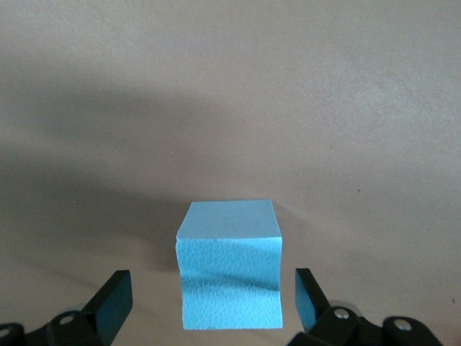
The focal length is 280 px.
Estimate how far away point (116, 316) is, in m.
0.130
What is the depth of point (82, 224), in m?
0.213
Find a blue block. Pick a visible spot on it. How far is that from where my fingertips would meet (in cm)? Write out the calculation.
Where the fingertips would meet: at (213, 275), depth ≈ 16.4 cm
Blue block: at (227, 239), depth ≈ 13.8 cm
Ahead = object depth − fingertip depth = 13.8 − 16.4 = -2.6 cm
Right of the fingertips ≈ 0.9 cm
Down from the fingertips ≈ -2.7 cm
Distance = √(ahead² + right² + down²) = √((-2.6)² + 0.9² + (-2.7)²) = 3.9 cm
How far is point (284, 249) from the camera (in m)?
0.214
